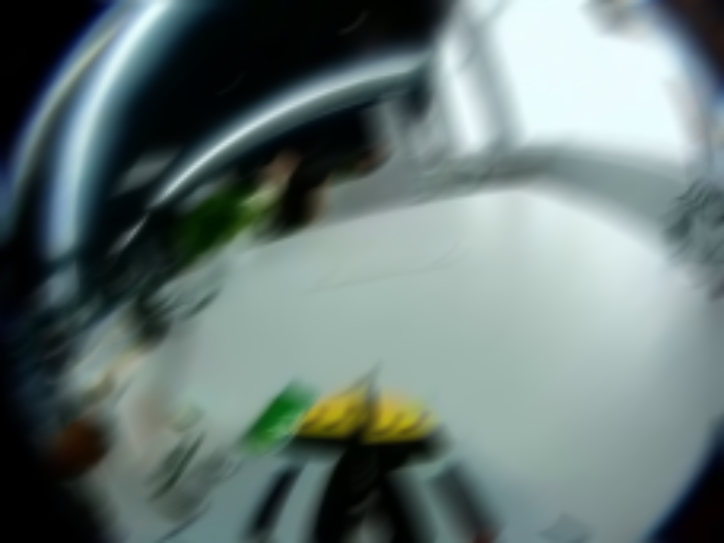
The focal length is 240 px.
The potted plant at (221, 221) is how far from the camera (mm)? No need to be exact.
Estimated at 678 mm.

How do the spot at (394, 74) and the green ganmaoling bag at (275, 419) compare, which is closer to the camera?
The green ganmaoling bag at (275, 419), I think.

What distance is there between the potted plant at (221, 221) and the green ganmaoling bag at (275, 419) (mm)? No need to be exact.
That's roughly 744 mm.

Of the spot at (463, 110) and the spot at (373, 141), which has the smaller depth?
That's the spot at (463, 110).

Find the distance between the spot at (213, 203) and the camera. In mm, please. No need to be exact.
Close to 652 mm.

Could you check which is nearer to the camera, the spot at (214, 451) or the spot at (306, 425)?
The spot at (306, 425) is closer.

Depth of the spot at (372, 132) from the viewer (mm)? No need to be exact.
Looks like 4064 mm.

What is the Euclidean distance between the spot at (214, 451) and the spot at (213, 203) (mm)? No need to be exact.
Estimated: 764 mm.

